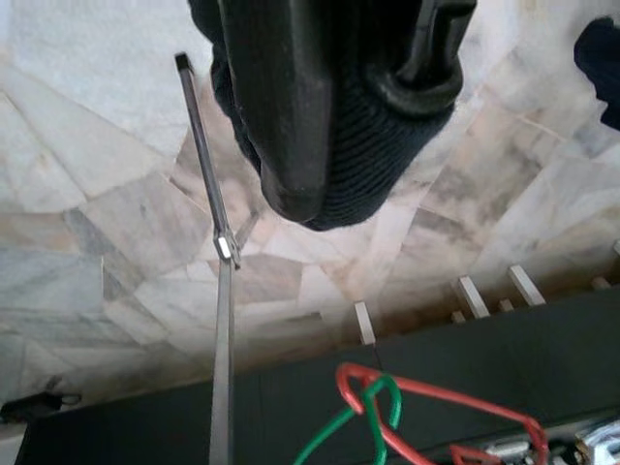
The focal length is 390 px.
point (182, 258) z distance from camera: 1107 millimeters
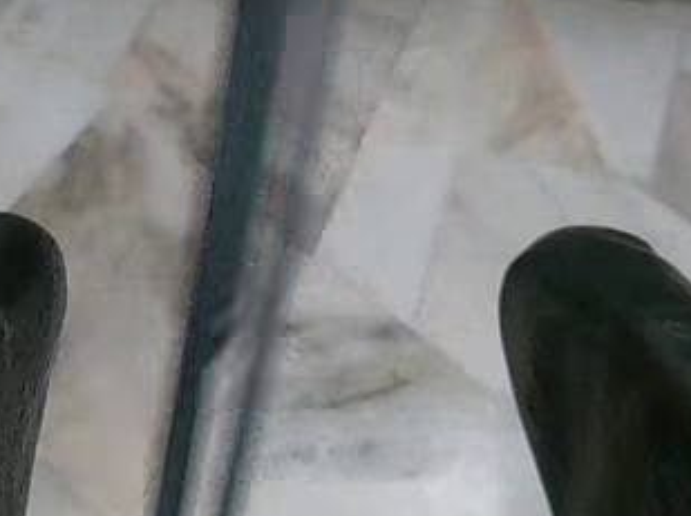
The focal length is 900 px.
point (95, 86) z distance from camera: 980 millimeters
